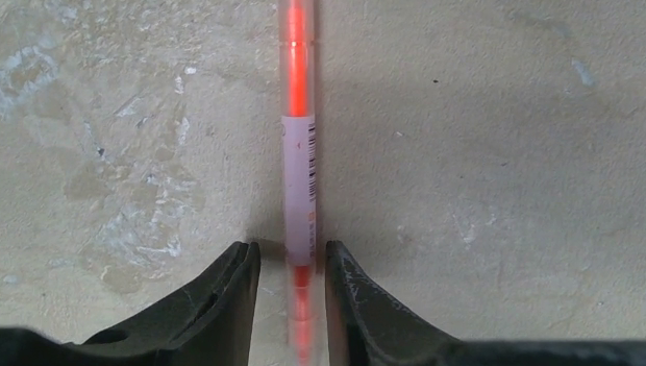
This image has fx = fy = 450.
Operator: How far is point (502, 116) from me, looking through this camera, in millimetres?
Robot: 133mm
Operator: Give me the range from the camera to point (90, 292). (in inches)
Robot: 6.5in
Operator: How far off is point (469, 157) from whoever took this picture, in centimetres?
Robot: 13.8cm
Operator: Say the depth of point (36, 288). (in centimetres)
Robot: 16.6cm
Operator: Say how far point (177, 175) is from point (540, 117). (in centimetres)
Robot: 11.4cm
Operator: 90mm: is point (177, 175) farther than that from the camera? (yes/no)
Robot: yes
